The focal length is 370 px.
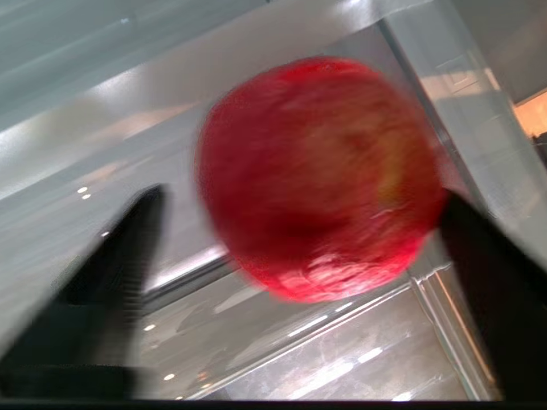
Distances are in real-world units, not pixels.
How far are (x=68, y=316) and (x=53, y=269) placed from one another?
12.0 cm

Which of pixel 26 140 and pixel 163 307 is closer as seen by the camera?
pixel 26 140

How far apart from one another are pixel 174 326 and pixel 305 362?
85mm

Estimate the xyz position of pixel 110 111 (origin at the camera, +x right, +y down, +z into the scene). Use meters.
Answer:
(-0.048, -0.027, 0.107)

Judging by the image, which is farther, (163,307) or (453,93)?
(163,307)

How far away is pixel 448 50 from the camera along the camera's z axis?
4.64 inches

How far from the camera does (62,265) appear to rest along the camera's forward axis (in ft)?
0.562

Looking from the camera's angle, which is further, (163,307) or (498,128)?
(163,307)

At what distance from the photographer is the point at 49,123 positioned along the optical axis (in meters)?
0.103

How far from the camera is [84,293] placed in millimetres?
75

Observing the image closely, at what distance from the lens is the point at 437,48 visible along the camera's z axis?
118 mm

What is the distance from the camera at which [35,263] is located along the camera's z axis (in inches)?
6.68

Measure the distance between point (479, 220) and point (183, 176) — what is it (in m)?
0.126

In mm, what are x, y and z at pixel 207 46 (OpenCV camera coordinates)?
(-20, -47, 109)

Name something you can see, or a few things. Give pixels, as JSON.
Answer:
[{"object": "red fruit", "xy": [317, 176]}]

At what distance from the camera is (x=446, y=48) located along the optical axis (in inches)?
4.64

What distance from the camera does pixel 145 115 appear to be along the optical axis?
11.1 centimetres
